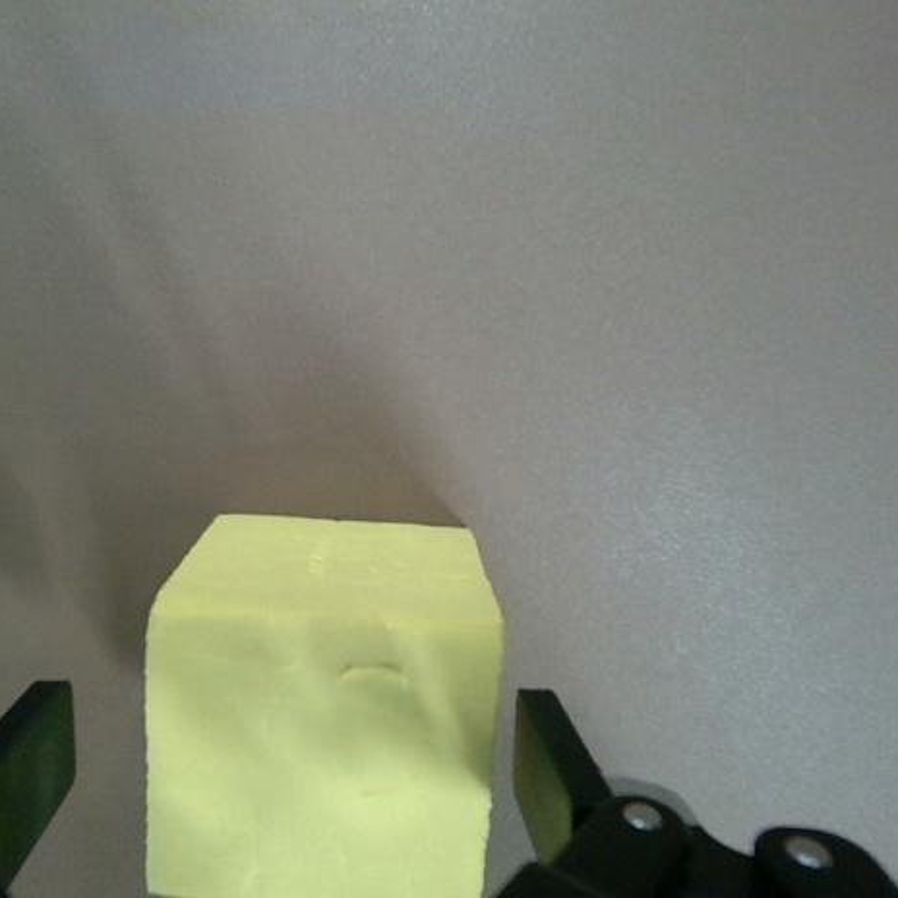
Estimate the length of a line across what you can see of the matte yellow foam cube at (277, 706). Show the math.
Real span ≈ 6.1 cm
Edge pixels: (148, 706), (496, 706)
Apparent span = 496 - 148 = 348 px
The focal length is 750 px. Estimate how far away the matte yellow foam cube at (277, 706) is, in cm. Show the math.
Depth = focal length × real span / apparent span = 750 × 6.1 / 348 = 13.1 cm
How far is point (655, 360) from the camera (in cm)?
17.6
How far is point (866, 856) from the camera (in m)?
0.097
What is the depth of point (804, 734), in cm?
19.1
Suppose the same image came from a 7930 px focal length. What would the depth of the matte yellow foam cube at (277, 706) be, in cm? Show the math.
Depth = focal length × real span / apparent span = 7930 × 6.1 / 348 = 139.0 cm
